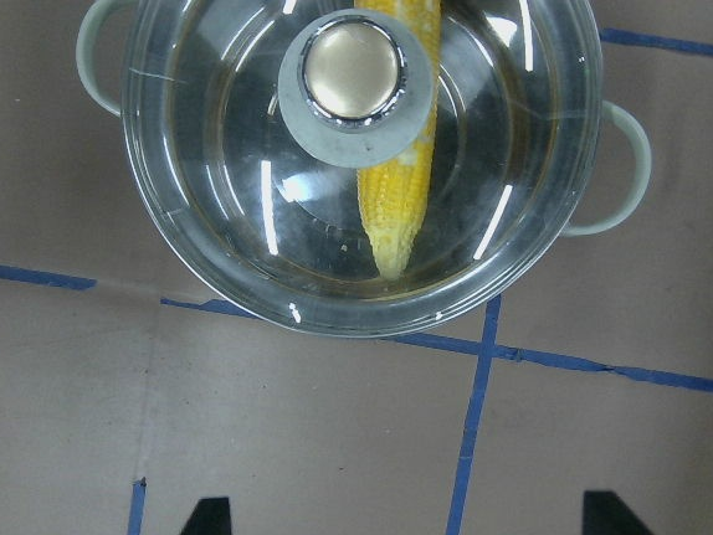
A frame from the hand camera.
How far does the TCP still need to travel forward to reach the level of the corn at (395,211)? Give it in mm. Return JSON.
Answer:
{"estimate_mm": 189}
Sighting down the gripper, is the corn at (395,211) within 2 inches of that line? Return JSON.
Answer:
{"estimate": false}
